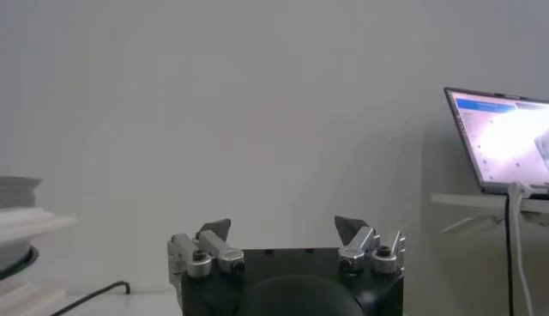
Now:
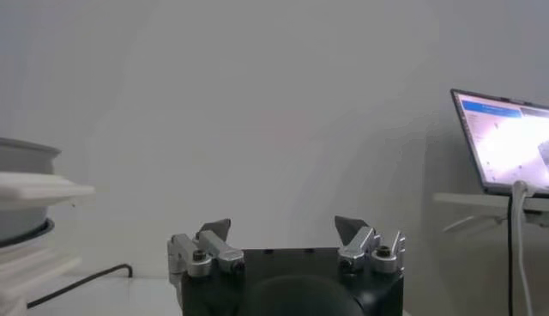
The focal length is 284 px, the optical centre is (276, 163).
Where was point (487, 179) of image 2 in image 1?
[484, 179]
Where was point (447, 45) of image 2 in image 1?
[439, 43]
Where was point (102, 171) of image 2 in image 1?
[95, 187]
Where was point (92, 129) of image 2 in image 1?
[83, 145]
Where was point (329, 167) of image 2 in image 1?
[325, 172]
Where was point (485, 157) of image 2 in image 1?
[482, 156]
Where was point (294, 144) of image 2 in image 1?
[288, 151]
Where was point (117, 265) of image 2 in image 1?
[113, 283]
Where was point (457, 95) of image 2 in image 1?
[451, 94]
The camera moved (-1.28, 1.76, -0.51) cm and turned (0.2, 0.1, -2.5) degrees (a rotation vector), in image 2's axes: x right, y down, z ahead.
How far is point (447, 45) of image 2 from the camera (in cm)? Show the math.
Match in image 1: (439, 43)
Lens distortion: small
Without the rotation = (439, 43) rotated by (-0.2, -0.1, 2.5) degrees = (443, 51)
Disparity in y = 51 − 45 = 6 px, too small to triangulate
Depth by eye ≈ 71.2 cm
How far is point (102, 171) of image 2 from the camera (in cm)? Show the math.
Match in image 1: (95, 187)
Lens distortion: small
Without the rotation = (95, 187) rotated by (-0.2, -0.1, 2.5) degrees = (93, 180)
Disparity in x = 93 − 102 = -9 px, too small to triangulate
Depth by eye ≈ 54.8 cm
